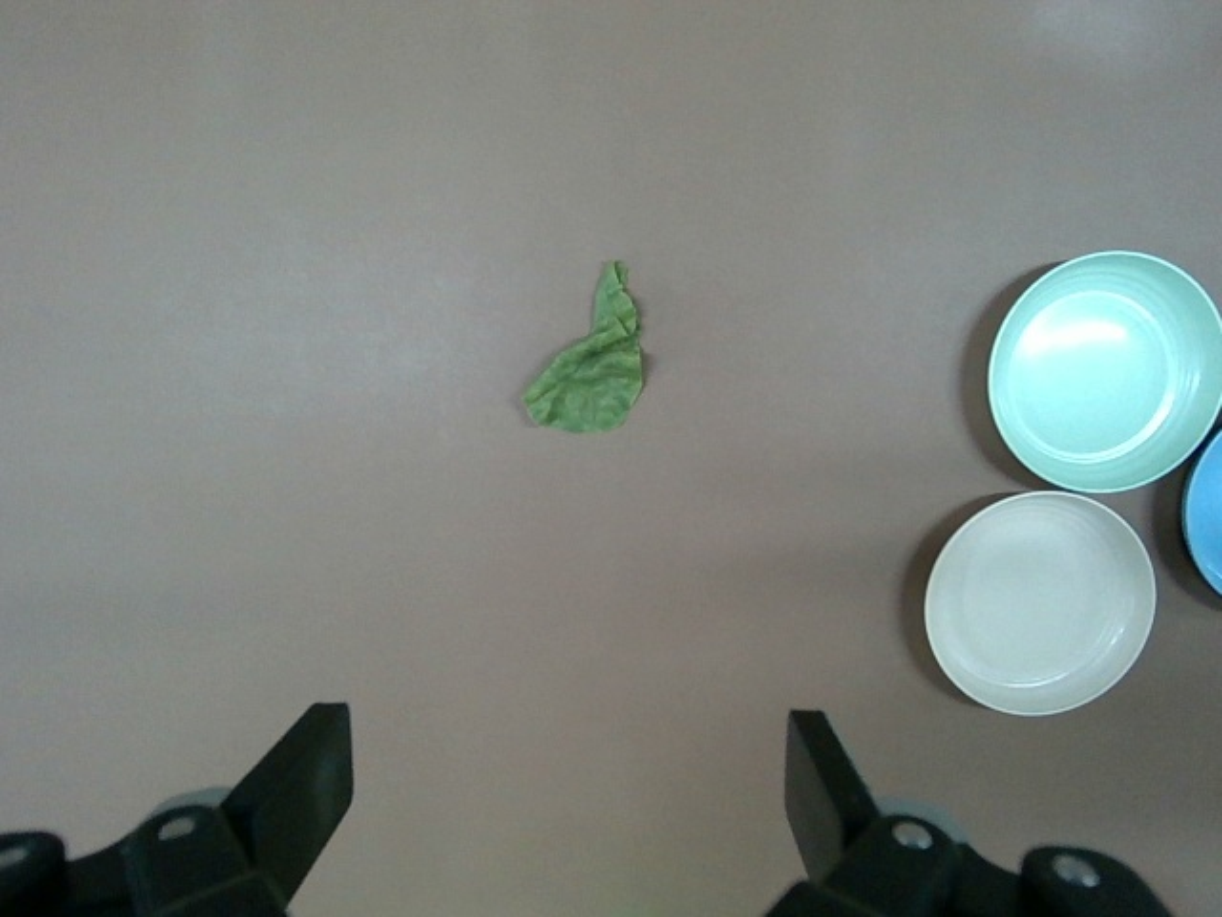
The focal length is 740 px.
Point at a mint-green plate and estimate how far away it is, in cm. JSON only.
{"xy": [1104, 367], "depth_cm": 62.6}
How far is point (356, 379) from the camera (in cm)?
62.7
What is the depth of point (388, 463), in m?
0.635
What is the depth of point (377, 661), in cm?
65.4
